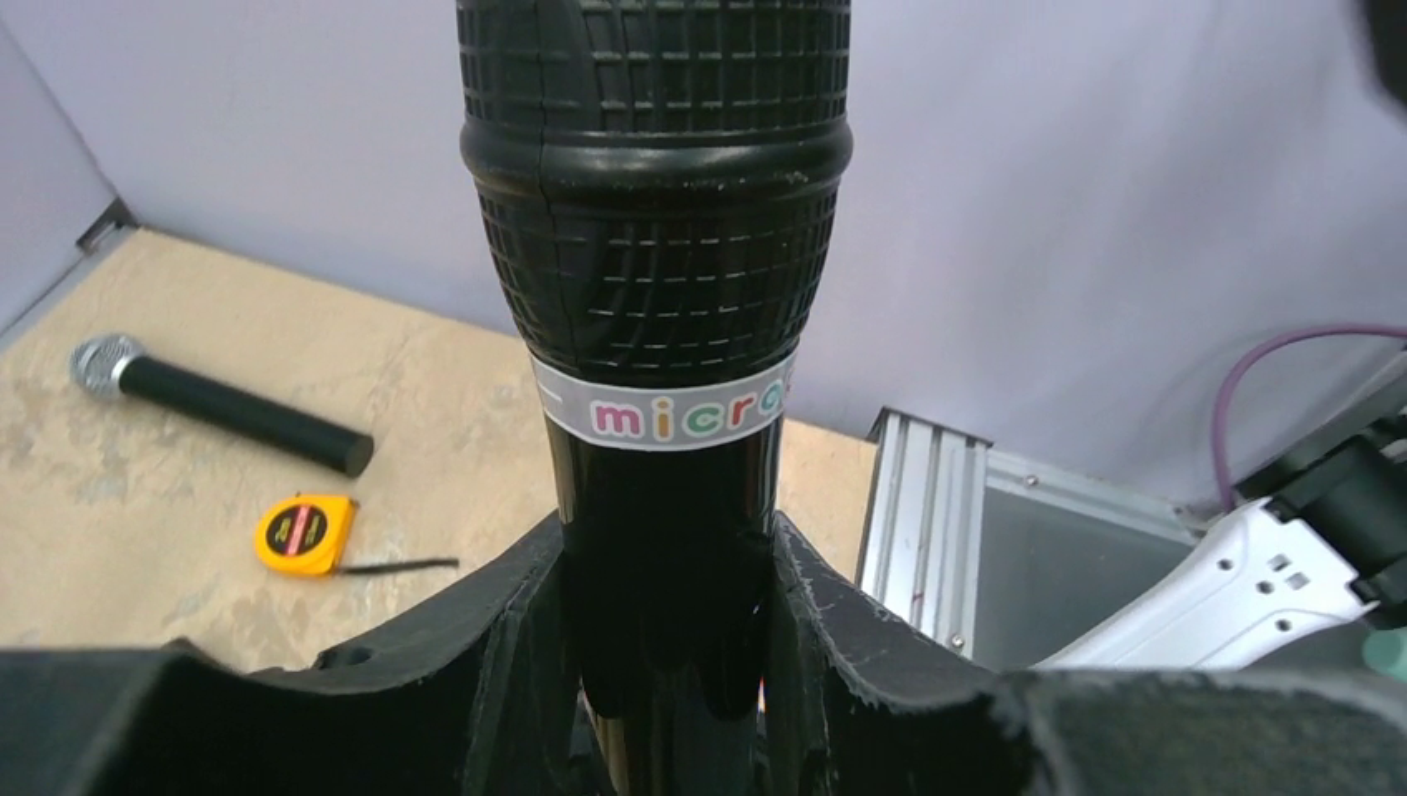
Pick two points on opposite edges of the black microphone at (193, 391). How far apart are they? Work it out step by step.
Actual size ≈ 22.7 cm
Edges: (74, 354), (371, 447)
Size in pixels = √((371 − 74)² + (447 − 354)²) = 311 px
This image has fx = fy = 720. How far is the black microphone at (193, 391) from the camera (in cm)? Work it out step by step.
Distance from the camera = focal length × actual size ÷ size in pixels = 720 × 22.7 ÷ 311 = 52.6 cm
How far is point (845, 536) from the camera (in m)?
0.569
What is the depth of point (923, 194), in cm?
45.0
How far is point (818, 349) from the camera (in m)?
0.588
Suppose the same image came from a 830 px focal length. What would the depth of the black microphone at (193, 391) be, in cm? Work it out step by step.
Distance from the camera = focal length × actual size ÷ size in pixels = 830 × 22.7 ÷ 311 = 60.6 cm
